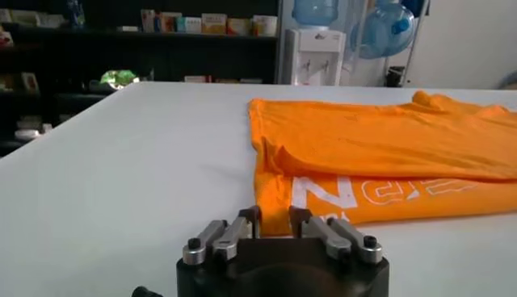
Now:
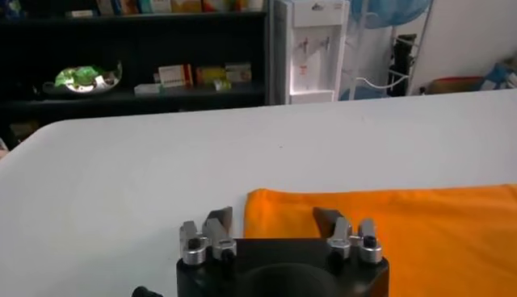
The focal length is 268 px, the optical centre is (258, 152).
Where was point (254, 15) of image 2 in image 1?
[268, 40]
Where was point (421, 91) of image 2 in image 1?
hidden
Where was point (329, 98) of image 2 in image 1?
hidden
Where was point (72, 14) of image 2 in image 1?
[122, 28]
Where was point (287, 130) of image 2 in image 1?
[279, 94]
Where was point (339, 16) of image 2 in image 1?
[337, 45]
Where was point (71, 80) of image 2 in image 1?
[113, 79]
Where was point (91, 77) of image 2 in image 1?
[130, 78]
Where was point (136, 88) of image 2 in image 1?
hidden
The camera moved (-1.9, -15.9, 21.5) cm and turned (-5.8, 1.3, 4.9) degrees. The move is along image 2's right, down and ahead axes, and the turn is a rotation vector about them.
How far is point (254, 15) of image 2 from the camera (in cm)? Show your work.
In image 1: (268, 40)
Lens distortion: small
Corrected for the turn = (268, 40) rotated by (5.8, -1.3, -4.9) degrees = (251, 6)
Disparity in y = 6 - 15 = -9 px, too small to triangulate
Depth ≈ 123.4 cm
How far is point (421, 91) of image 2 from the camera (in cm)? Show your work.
In image 1: hidden, so can't triangulate
Depth ≈ 184.8 cm
